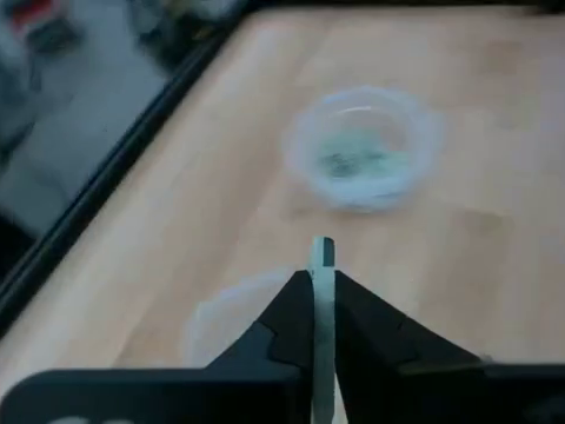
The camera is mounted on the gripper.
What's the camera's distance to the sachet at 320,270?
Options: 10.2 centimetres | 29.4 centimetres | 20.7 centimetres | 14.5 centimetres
10.2 centimetres
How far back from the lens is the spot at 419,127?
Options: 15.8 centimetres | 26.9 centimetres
26.9 centimetres
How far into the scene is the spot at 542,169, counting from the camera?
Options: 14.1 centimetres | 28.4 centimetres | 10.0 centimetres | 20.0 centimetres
28.4 centimetres
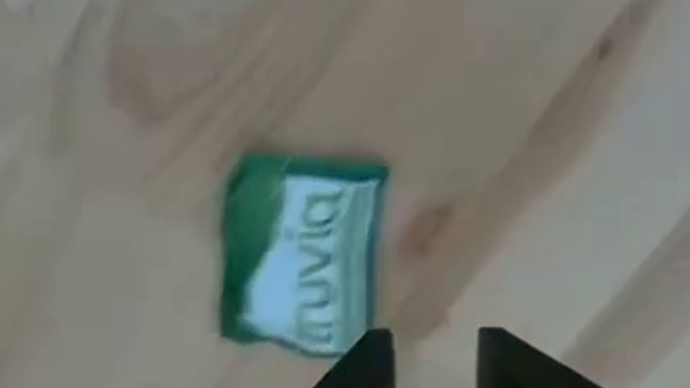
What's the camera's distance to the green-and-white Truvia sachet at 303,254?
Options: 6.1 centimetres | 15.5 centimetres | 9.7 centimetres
15.5 centimetres
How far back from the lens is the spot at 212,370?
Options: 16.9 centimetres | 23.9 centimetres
16.9 centimetres
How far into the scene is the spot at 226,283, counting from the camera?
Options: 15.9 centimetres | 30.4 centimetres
15.9 centimetres
